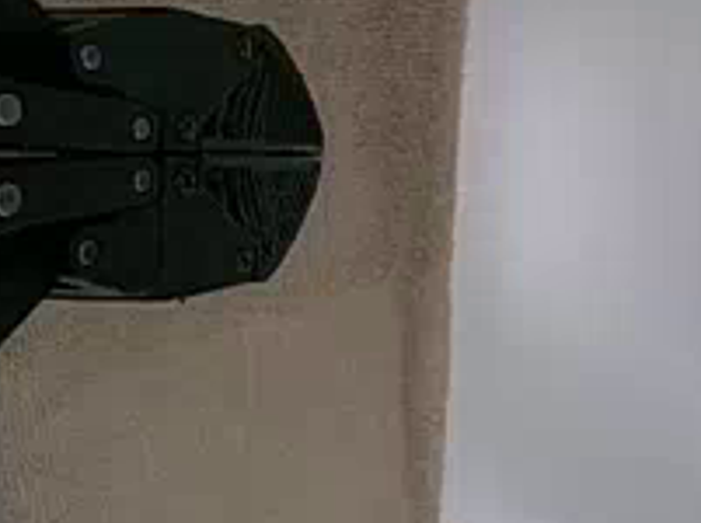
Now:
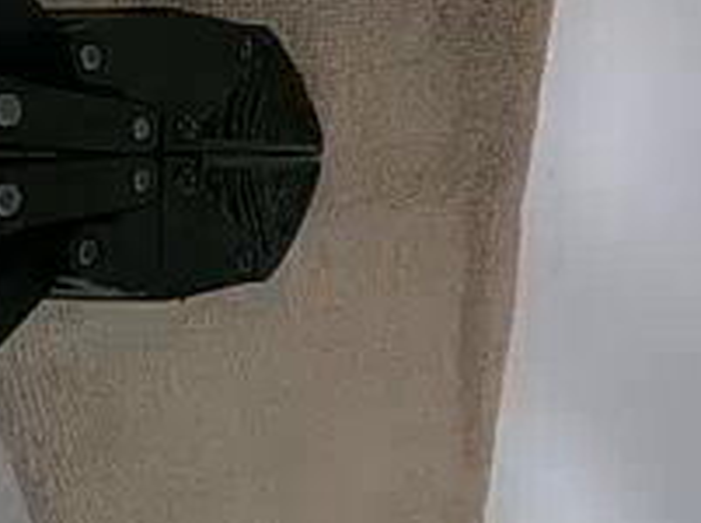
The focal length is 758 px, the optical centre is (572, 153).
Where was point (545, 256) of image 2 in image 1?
[487, 325]
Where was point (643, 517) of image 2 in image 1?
out of view
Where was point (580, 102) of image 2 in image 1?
[512, 187]
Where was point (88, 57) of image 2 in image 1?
on the gripper
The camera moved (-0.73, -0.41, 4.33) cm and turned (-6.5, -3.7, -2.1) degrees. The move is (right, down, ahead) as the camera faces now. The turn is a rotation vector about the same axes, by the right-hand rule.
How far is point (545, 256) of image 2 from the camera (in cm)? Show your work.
In image 1: (487, 325)
Lens distortion: small
Without the rotation = (487, 325) rotated by (6.5, 3.7, 2.1) degrees = (533, 234)
Shift in y = 234 − 256 = -22 px
Pixels from centre = 234 − 153 = 81 px
Depth = (focal length × move down − pixels from centre × move ahead) ÷ shift = (758 × (-0.41) − 81 × 4.33) ÷ (-22) = (-310.78 − 350.73) ÷ (-22) = -661.51 ÷ (-22) = 30.1 cm
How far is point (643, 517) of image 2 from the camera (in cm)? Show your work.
In image 1: out of view, so can't triangulate
Depth by eye ≈ 50.0 cm
